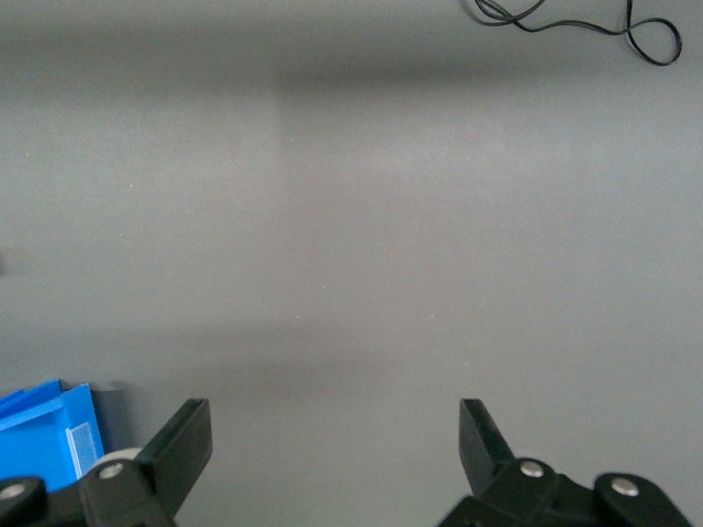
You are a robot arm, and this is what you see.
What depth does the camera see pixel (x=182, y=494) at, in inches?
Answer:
5.1 inches
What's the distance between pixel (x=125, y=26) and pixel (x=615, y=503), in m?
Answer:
0.695 metres
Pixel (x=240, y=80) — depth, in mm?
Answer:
566 millimetres
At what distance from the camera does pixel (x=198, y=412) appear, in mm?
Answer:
141 millimetres
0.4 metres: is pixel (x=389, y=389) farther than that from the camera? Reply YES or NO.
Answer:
YES
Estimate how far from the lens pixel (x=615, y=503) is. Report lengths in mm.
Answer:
91 millimetres
